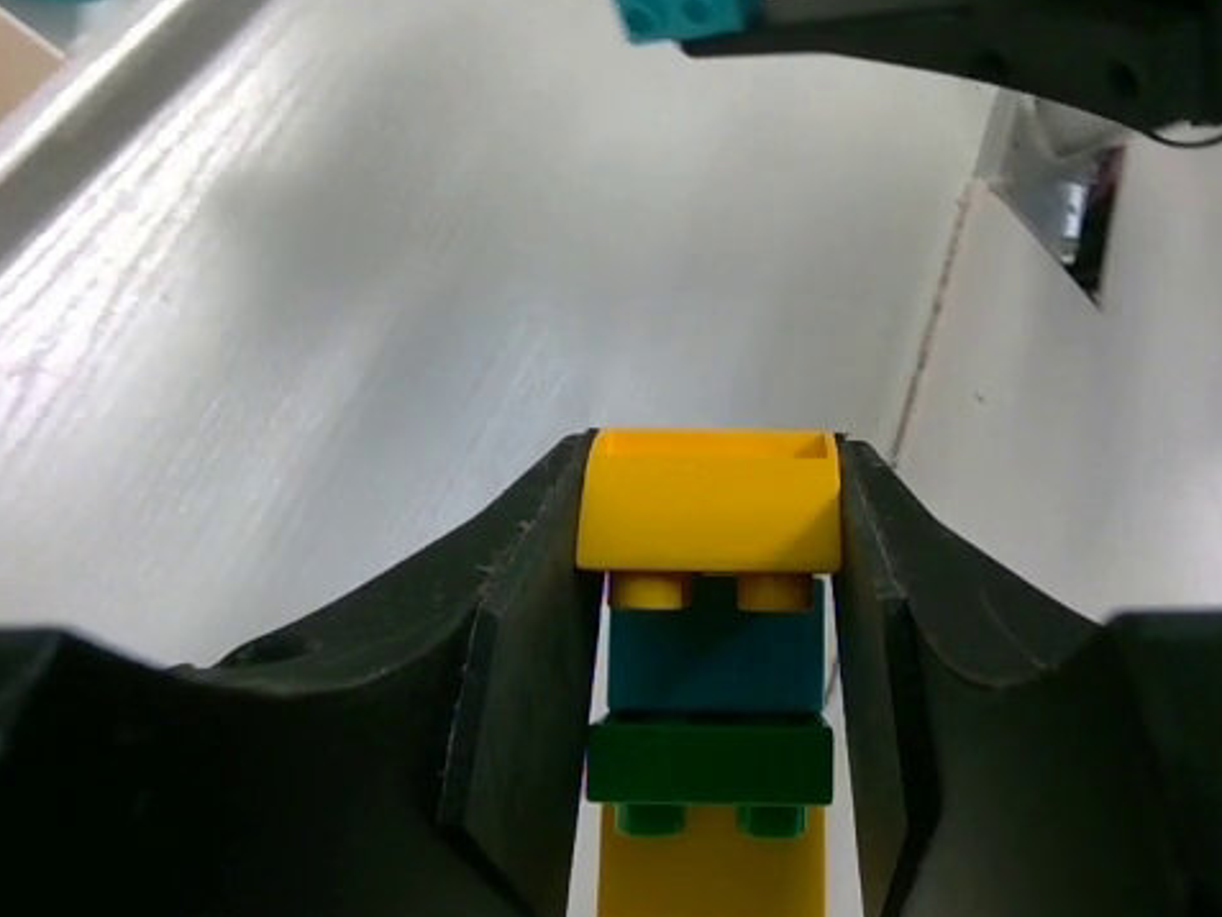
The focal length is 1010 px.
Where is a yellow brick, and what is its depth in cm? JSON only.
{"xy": [716, 500], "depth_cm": 12.1}
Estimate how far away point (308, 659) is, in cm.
7.0
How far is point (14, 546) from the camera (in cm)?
24.3
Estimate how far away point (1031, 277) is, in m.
0.575
